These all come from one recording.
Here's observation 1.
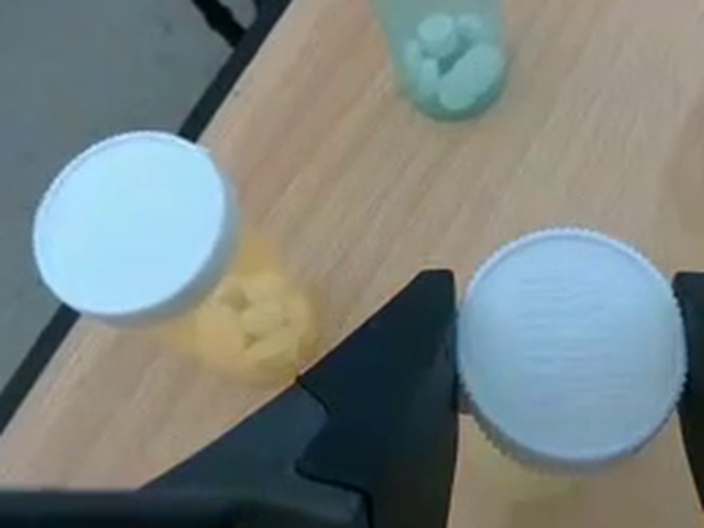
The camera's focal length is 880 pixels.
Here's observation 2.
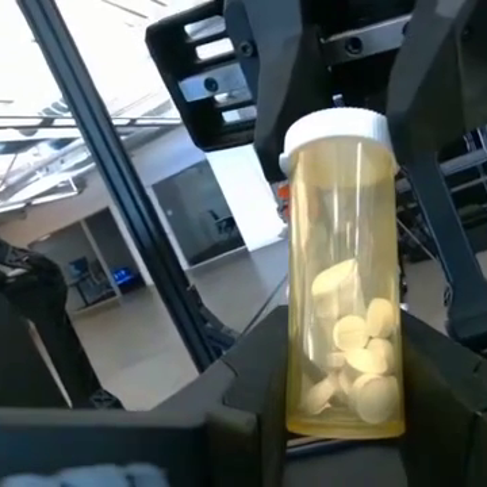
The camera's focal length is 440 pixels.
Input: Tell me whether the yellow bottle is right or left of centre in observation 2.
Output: Right.
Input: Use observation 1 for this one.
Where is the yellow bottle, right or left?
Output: Left.
